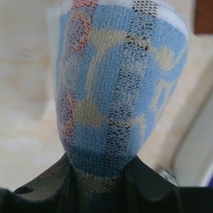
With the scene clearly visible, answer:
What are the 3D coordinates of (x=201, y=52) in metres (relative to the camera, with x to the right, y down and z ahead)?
(0.146, -0.081, 0.341)

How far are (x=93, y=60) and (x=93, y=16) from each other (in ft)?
0.05

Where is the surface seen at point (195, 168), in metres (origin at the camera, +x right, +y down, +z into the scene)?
(0.129, 0.090, 0.320)

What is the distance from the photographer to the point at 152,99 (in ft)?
0.31

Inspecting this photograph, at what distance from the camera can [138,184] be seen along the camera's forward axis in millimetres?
77

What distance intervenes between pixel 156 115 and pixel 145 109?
0.01 m

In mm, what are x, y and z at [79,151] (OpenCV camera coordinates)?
(-12, 19, 95)

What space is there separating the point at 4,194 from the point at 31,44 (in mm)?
209

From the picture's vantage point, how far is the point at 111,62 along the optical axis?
0.283 feet

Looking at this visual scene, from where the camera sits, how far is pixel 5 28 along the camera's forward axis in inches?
8.17

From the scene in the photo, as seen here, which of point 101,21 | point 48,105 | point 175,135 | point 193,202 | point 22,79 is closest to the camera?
point 193,202

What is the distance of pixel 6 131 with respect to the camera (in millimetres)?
232

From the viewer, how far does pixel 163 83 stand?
3.83 inches

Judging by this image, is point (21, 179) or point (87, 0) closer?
point (87, 0)

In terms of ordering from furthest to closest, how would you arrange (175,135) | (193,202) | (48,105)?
(175,135) > (48,105) > (193,202)

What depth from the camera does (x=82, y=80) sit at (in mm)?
89

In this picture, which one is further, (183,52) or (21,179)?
(21,179)

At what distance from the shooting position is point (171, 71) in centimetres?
9.8

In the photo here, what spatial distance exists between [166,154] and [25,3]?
0.29 metres

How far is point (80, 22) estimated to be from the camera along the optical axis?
89mm

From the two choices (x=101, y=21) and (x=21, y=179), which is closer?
(x=101, y=21)

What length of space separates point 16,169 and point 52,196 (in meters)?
0.21

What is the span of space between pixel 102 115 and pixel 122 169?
27 millimetres
